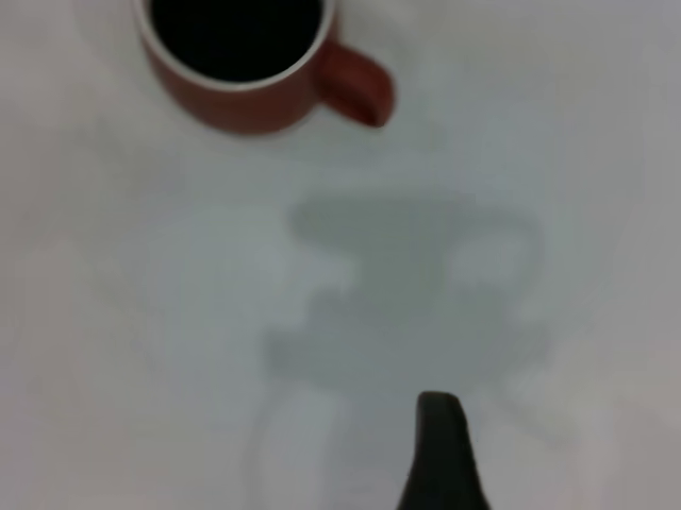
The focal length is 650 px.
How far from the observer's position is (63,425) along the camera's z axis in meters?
0.343

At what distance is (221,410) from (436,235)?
0.153 m

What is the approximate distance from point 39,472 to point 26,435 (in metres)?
0.021

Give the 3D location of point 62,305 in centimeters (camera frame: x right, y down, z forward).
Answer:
(-14.3, 2.4, 34.3)

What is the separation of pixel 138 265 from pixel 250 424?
105 mm

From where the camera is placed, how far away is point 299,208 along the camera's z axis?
1.168 feet

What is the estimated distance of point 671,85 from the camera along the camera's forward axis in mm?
379

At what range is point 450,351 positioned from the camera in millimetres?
365

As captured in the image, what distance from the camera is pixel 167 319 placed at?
34.8cm

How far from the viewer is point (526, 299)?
14.55 inches

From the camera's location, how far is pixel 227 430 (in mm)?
352

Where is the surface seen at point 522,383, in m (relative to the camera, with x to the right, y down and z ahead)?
(0.107, 0.070, 0.370)

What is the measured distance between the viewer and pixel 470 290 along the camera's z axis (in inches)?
14.42

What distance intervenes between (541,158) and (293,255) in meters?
0.152

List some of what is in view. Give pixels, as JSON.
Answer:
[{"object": "red cup", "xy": [239, 64]}]
